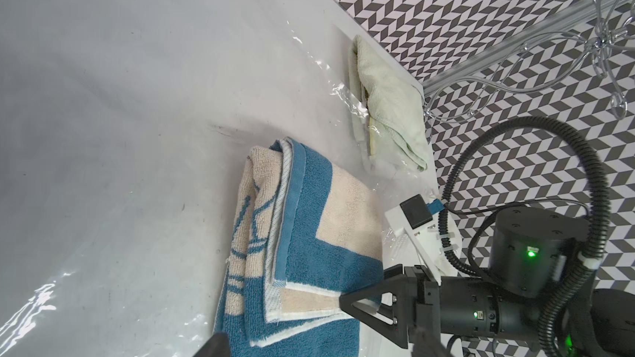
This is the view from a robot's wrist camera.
Across the image, toward the folded towel at (298,246), which way does the vacuum bag at (10,322) need to go? Left or right?
Answer:
right
Hey, can you tell me whether the vacuum bag at (10,322) is closer to the camera or farther from it than the folded towel at (298,246)?
Answer:
closer
in the photo, does the folded towel at (298,246) have to go down or up to get to the vacuum bag at (10,322)?
Answer:
down
